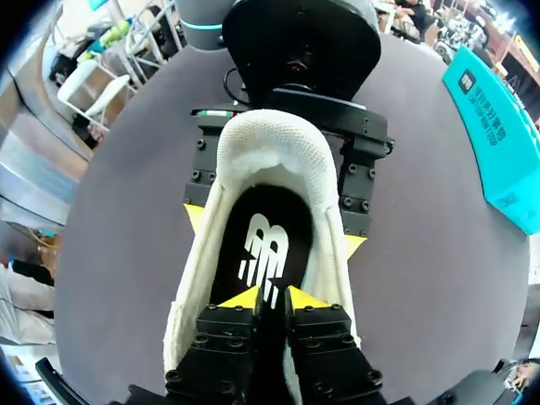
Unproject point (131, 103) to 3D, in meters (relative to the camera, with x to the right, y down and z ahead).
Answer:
(-0.257, -0.188, 0.261)

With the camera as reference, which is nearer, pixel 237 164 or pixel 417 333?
pixel 237 164

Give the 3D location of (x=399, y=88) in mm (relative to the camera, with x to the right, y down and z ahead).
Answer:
(221, -203, 242)

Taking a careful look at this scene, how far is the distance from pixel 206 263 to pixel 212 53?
0.400 metres

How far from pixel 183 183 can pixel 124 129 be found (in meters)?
0.180

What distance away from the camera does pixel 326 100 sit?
0.098 metres

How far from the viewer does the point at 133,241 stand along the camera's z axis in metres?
0.170

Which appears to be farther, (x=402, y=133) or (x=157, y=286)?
(x=402, y=133)

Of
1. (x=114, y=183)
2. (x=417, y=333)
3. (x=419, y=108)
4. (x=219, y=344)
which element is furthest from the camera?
(x=419, y=108)

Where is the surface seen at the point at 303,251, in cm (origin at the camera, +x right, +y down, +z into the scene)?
(2.2, 3.1, 12.3)

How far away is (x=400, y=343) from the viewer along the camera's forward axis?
0.122 m

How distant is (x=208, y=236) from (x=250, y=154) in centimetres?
4.2

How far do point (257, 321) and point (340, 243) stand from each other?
0.055 meters

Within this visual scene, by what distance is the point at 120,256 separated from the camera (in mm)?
165

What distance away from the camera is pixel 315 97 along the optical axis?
3.87 inches

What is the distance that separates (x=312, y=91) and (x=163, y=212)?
172mm

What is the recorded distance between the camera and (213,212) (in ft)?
0.281

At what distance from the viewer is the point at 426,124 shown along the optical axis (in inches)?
8.38

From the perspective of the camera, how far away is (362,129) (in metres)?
0.098

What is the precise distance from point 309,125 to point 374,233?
143 millimetres

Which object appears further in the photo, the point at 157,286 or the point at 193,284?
the point at 157,286

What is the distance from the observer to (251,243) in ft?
0.412

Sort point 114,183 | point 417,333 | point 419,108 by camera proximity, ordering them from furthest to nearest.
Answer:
1. point 419,108
2. point 114,183
3. point 417,333
